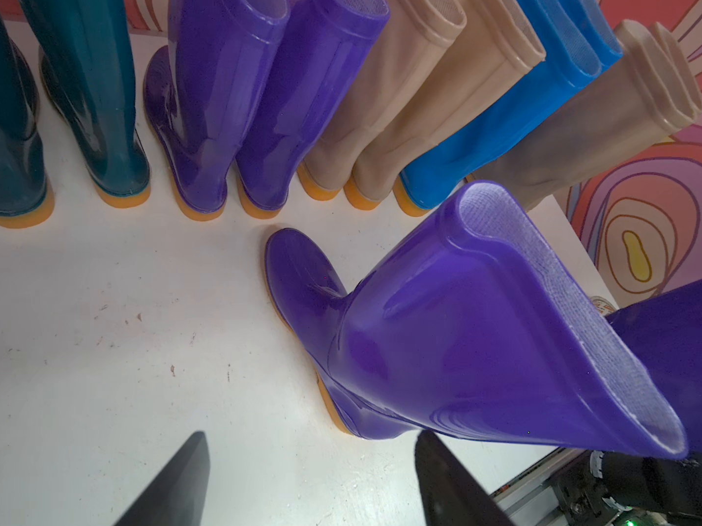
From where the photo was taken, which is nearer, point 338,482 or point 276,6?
point 276,6

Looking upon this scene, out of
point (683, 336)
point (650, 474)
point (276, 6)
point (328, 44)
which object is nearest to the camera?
point (276, 6)

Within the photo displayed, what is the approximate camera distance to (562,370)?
0.175 m

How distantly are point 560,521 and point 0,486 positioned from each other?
1.968 ft

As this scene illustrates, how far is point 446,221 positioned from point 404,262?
39mm

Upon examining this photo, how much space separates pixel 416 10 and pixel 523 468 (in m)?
0.510

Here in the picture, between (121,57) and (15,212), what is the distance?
19.8cm

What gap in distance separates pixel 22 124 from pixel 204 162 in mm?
147

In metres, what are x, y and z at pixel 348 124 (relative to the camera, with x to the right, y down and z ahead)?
(-0.005, -0.145, 0.371)

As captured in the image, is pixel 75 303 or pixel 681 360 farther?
pixel 681 360

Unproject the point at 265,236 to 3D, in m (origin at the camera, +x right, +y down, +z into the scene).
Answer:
(-0.114, -0.033, 0.423)

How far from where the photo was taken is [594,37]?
1.257ft

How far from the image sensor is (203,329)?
13.59 inches

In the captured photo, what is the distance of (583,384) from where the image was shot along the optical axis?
17.0 centimetres

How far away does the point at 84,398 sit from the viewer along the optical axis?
27.6 centimetres

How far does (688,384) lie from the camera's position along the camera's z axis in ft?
1.176

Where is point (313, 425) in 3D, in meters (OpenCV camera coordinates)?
(-0.043, 0.168, 0.360)

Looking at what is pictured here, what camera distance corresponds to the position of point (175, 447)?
11.63 inches

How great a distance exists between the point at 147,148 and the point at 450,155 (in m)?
0.400

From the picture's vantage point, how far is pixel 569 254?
0.702 metres

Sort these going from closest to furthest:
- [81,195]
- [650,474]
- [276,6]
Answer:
[276,6]
[81,195]
[650,474]

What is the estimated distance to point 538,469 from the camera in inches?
18.53

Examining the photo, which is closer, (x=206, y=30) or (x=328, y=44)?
(x=206, y=30)
